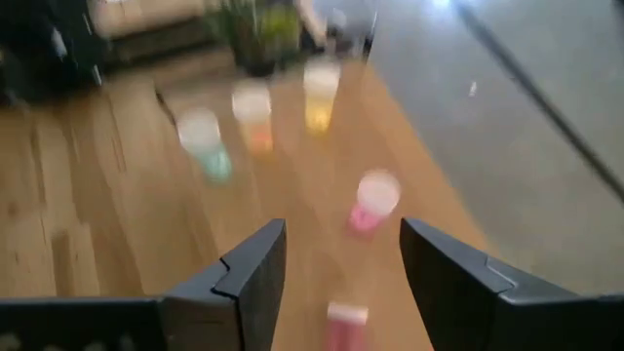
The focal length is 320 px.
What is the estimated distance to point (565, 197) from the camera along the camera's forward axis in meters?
1.370

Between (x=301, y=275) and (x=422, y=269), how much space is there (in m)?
0.158

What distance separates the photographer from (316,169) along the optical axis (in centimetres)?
26.8

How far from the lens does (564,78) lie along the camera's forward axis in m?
1.656

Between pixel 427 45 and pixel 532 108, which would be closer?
pixel 532 108

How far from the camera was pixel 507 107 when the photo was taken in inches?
61.16

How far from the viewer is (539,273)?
122.8 cm

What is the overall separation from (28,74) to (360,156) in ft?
1.539

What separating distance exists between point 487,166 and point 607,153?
616 mm

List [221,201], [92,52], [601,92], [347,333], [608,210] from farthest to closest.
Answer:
[601,92]
[608,210]
[92,52]
[221,201]
[347,333]

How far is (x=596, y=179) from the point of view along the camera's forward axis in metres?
1.416

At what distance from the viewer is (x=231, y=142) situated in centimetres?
27.4

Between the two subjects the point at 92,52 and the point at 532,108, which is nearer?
the point at 92,52

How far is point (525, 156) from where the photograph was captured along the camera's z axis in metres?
1.443

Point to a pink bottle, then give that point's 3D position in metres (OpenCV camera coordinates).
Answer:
(373,199), at (0.034, 0.015, 0.195)

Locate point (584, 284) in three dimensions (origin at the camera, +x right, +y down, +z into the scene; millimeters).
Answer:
(1042, 425, 1222)

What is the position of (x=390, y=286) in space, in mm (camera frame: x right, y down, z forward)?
(54, 82, 234)

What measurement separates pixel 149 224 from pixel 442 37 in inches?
71.09
